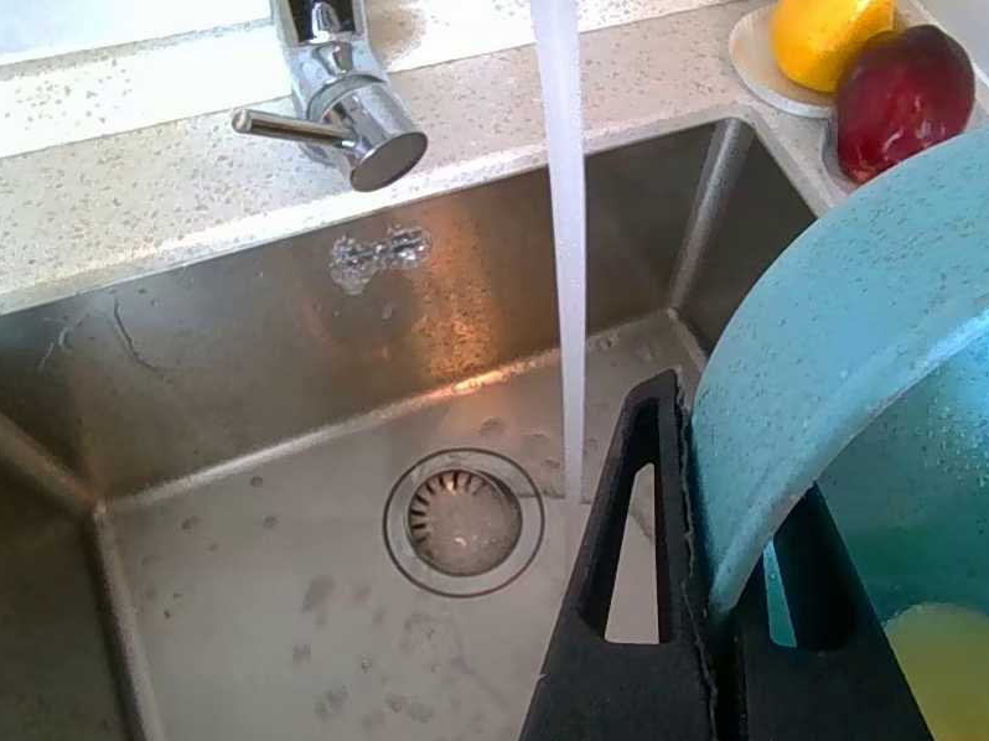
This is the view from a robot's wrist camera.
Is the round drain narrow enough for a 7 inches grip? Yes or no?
Yes.
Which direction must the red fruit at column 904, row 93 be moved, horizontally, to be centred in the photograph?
Left.
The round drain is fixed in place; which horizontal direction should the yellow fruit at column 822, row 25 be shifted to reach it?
Left.
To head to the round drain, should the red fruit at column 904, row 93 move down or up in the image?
Down.
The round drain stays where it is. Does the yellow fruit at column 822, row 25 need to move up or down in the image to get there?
Down.
